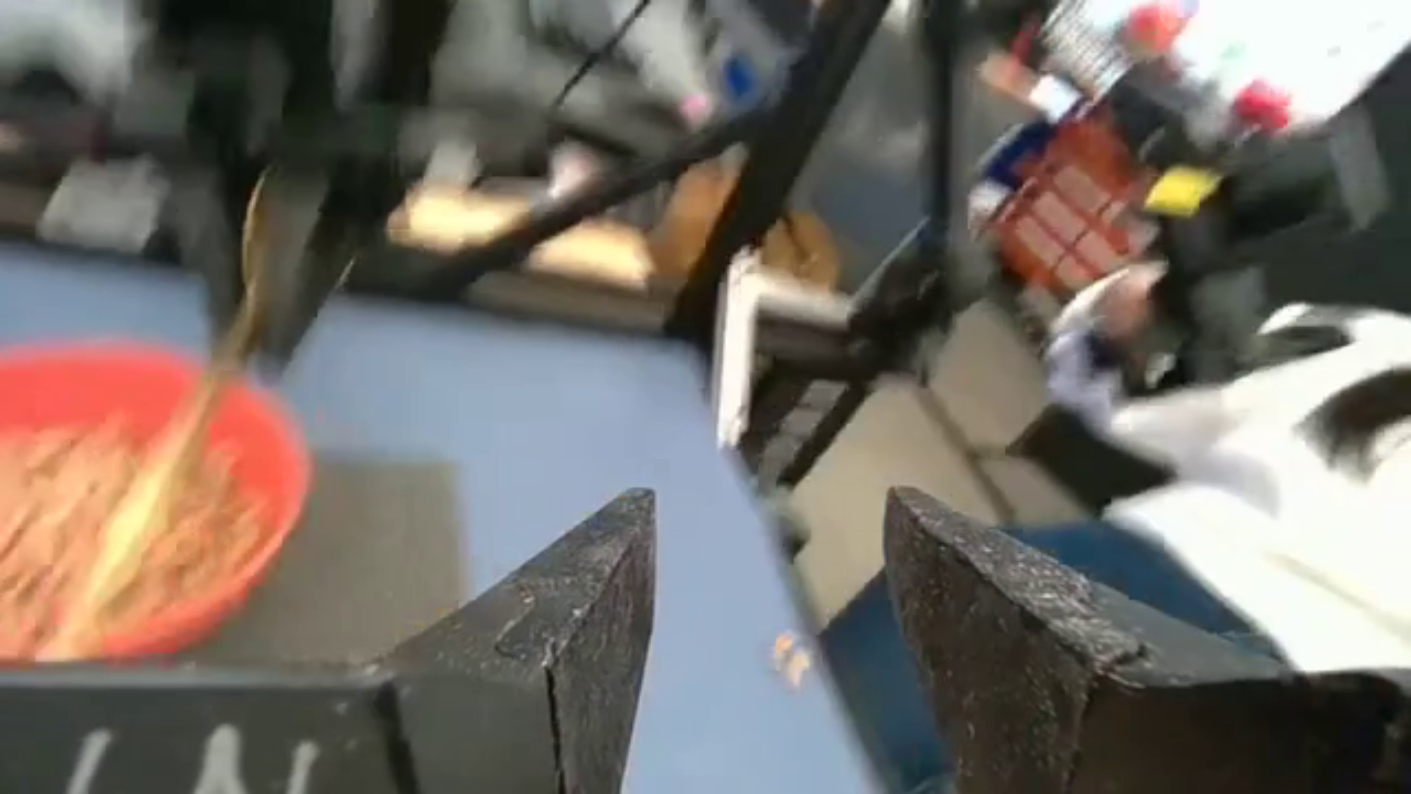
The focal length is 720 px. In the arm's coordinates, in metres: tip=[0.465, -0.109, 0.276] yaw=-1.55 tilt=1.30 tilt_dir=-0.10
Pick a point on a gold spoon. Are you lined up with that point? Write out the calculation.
Gold spoon: at (139, 519)
Spot straight below the gripper: below the image
Gap right in the image ≈ -0.170 m
Gap up in the image ≈ 0.122 m
Image right, in the arm's axes = (cos(yaw), sin(yaw)) = (cos(-1.55), sin(-1.55)) = (0.021, -1.000)
Image up, in the arm's axes = (-sin(yaw), cos(yaw)) = (1.000, 0.021)
Move = gap right × image right + gap up × image up = -0.170 × (0.021, -1.000) + 0.122 × (1.000, 0.021) = (0.118, 0.173) m
Goal = tip + move = (0.465, -0.109) + (0.118, 0.173) = (0.583, 0.064) m
Distance to move = √(0.118² + 0.173²) = 0.209 m
Lined up (within 0.02 m)? 0.209 ≥ 0.02, so no
